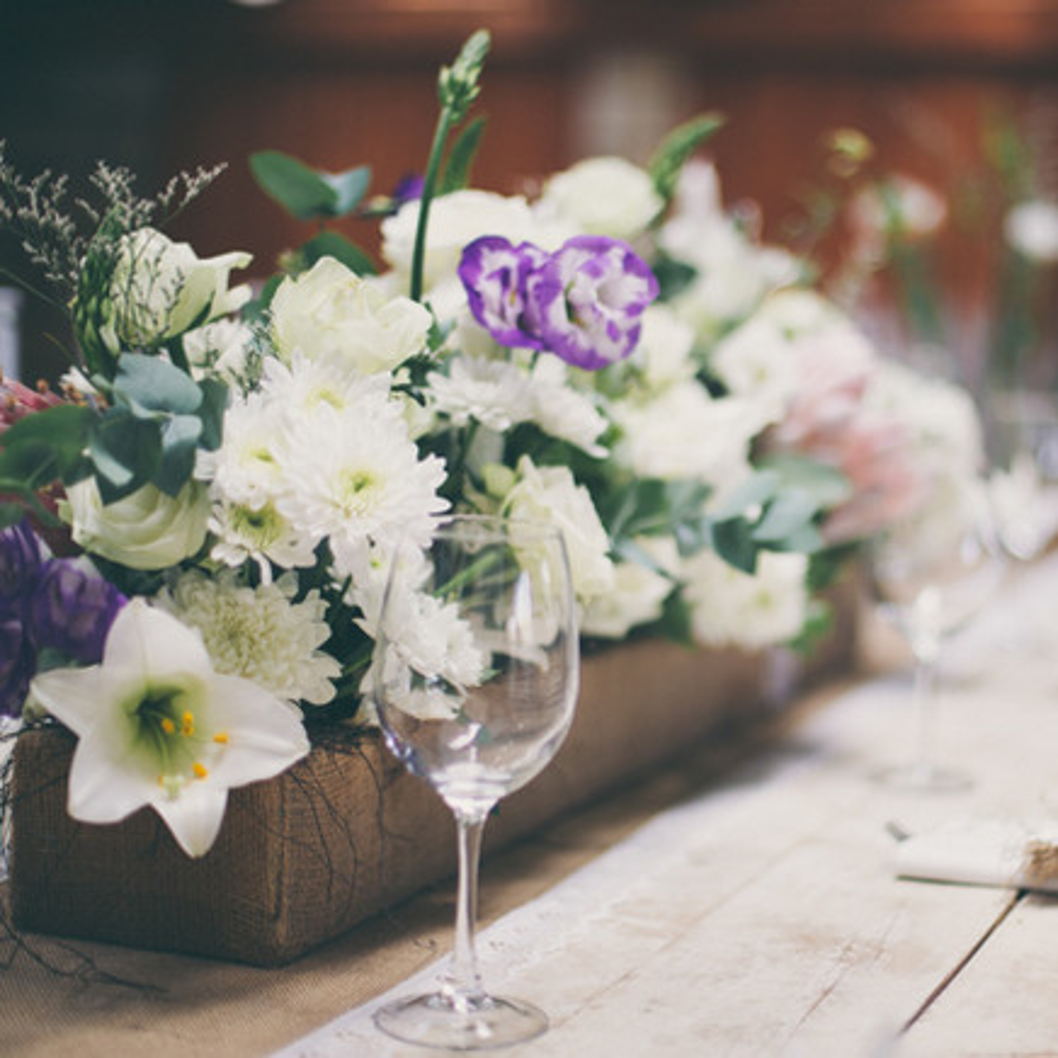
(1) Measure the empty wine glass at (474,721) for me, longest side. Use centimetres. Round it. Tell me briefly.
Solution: Best guess, 22 centimeters.
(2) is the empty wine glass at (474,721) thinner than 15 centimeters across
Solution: yes
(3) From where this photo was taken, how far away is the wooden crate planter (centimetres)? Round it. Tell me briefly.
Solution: Depth: 123 centimeters.
